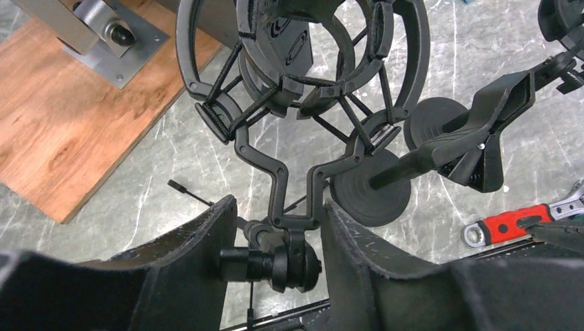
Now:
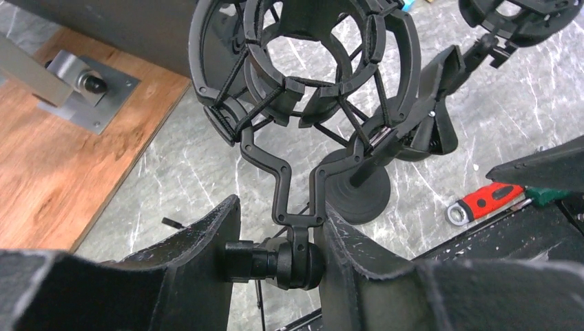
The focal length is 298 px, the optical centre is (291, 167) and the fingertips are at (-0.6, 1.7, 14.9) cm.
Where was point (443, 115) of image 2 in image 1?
[494, 150]
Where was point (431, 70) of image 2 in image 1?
[491, 96]
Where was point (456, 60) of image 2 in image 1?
[526, 89]
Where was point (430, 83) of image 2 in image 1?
[488, 112]
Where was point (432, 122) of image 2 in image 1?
[479, 155]
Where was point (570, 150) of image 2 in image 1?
out of view
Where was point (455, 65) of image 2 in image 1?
[524, 95]
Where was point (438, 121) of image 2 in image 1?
[486, 155]
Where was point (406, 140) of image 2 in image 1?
[445, 168]
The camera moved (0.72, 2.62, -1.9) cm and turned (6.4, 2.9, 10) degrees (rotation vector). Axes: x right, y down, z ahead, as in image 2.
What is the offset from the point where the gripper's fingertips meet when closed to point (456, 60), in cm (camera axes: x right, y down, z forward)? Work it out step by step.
Match in image 1: (526, 89)
Lens distortion: small
With the camera's turn undone = (526, 89) rotated by (-6.4, -2.9, -10) degrees = (483, 90)
Shift in y = 90 - 60 = 30 px
Pixels from centre = 90 - 167 = -77 px
Depth = (focal length * move down - pixels from centre * move ahead) / shift = (298 * 2.62 - (-77) * (-1.9)) / 30 = (780.76 - 146.3) / 30 = 634.46 / 30 = 21.1 cm
Right of the camera ~ 11.8 cm
Down from the camera ~ -7.7 cm
From the fingertips = (right, down, depth) - fingertips = (11.8, -7.7, 21.1) - (-0.6, 1.7, 14.9) = (12.4, -9.4, 6.2) cm
Is that point where the fingertips would close? no
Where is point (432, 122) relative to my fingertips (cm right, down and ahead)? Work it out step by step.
Match in image 1: (479, 155)
Lens distortion: small
With the camera's turn undone = (479, 155) rotated by (-6.4, -2.9, -10) degrees = (456, 158)
Shift in y = 158 - 122 = 36 px
Pixels from centre = 158 - 167 = -9 px
Depth = (focal length * move down - pixels from centre * move ahead) / shift = (298 * 2.62 - (-9) * (-1.9)) / 36 = (780.76 - 17.1) / 36 = 763.66 / 36 = 21.2 cm
Right of the camera = (x - centre x) * depth / focal length = (432 - 291) * 21.2 / 298 = 10.0 cm
Down from the camera = (y - centre y) * depth / focal length = (122 - 167) * 21.2 / 298 = -3.2 cm
From the fingertips = (right, down, depth) - fingertips = (10.0, -3.2, 21.2) - (-0.6, 1.7, 14.9) = (10.6, -4.9, 6.3) cm
Is that point where the fingertips would close? no
